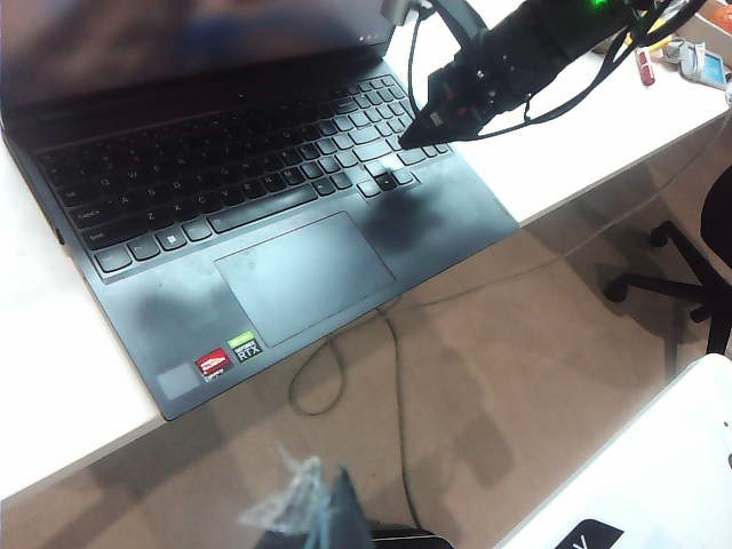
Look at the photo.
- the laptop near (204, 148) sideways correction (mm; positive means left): 131
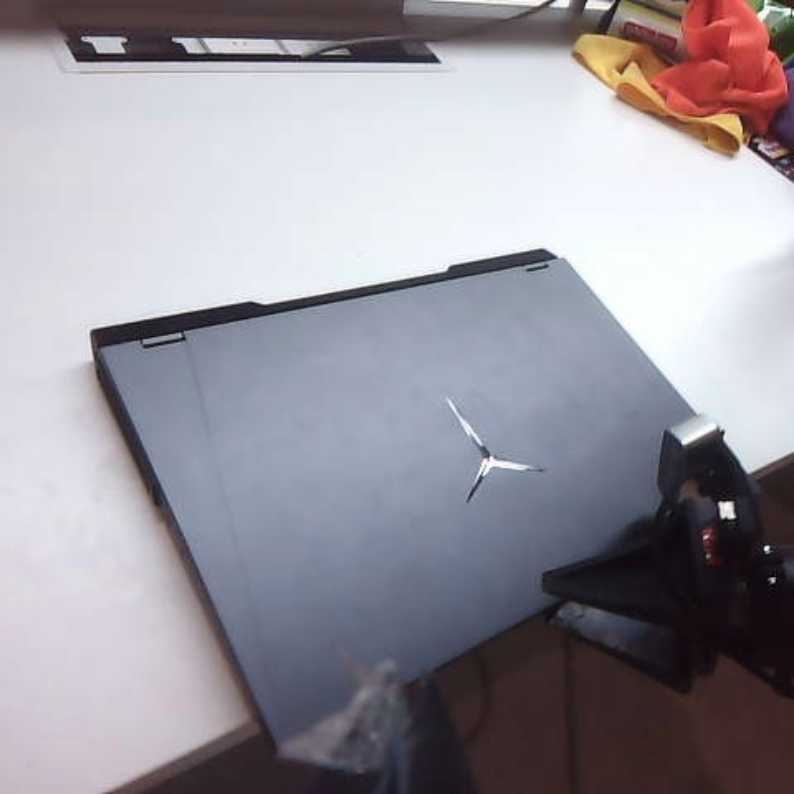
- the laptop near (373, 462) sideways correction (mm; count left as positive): 55
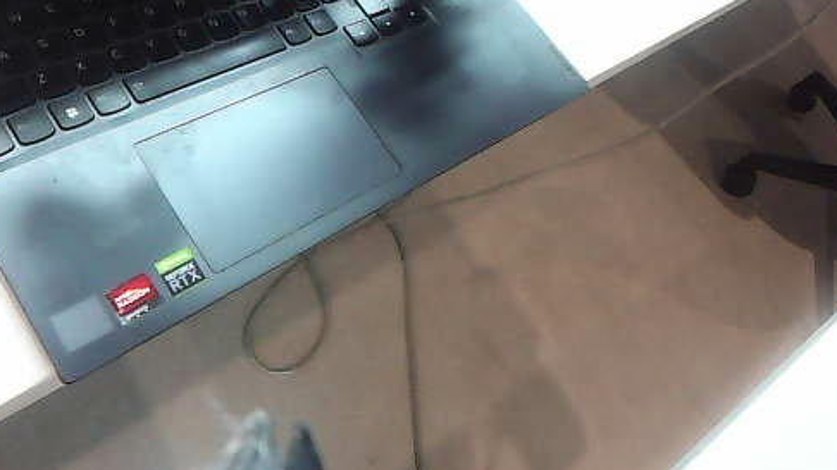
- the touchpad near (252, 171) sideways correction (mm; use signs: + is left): 43
